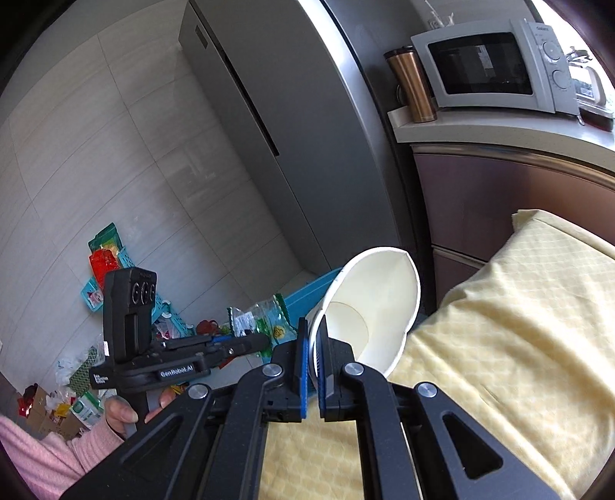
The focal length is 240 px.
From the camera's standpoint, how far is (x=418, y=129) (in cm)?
43.2

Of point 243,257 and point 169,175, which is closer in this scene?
point 169,175

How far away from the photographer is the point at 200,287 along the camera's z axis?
130.0 cm

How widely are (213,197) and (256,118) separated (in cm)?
56.6

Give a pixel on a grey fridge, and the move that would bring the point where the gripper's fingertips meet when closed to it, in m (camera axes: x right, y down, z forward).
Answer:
[269,127], offset (-0.146, -0.544, 0.619)

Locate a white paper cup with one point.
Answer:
(373, 308)

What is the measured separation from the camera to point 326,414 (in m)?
0.066

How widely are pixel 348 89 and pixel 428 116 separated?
0.662 feet

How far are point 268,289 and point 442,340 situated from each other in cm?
143.5

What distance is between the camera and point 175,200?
3.567 ft

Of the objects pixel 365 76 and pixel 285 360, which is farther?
pixel 365 76

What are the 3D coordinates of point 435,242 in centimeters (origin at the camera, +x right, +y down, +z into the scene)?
(38.0, -7.2, 63.6)

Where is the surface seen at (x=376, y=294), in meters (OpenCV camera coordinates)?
(0.045, 0.019, 0.154)

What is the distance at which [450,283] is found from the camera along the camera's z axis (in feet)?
2.222

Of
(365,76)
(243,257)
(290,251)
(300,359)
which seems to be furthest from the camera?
(290,251)

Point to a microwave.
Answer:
(496, 73)

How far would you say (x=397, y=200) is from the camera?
0.579m

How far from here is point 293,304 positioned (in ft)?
1.270

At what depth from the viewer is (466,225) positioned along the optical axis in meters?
0.500

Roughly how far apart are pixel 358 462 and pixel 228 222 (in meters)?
1.318
